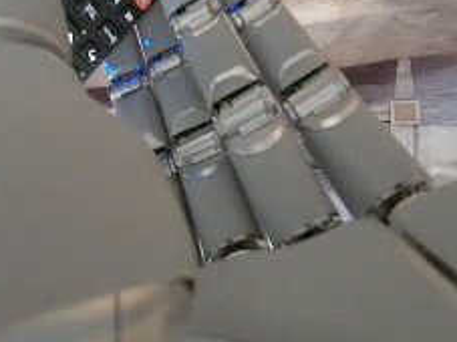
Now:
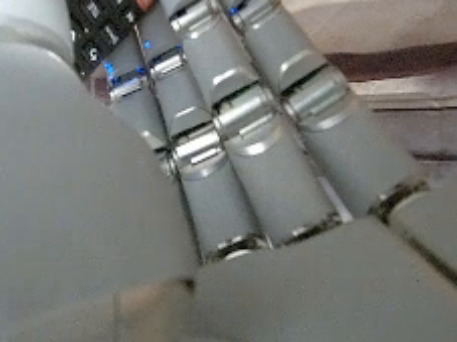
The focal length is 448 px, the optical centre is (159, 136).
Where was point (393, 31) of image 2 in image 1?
hidden
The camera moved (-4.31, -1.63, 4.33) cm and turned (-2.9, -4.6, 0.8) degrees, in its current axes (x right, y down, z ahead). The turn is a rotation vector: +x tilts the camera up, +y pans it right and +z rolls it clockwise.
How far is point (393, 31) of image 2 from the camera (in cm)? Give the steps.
In image 1: hidden, so can't triangulate
Estimated depth: about 52.2 cm
